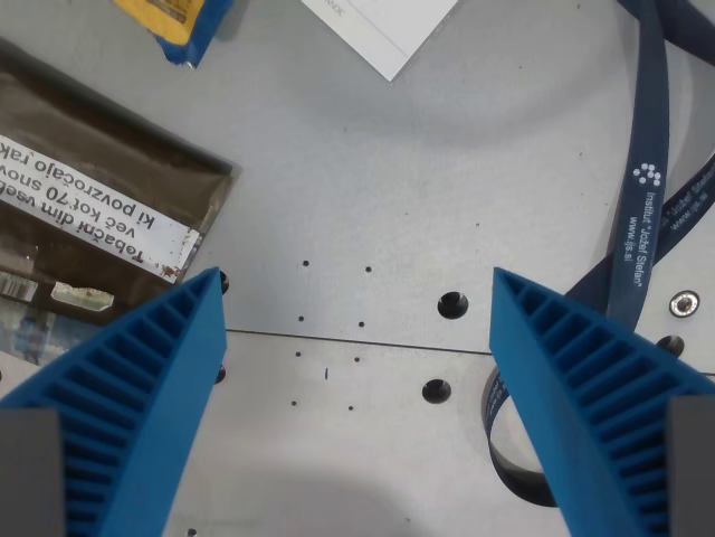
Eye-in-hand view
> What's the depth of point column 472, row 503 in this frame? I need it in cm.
45.9 centimetres
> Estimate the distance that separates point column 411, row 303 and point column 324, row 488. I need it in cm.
14.8 centimetres
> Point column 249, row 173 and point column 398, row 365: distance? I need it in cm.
14.6 centimetres
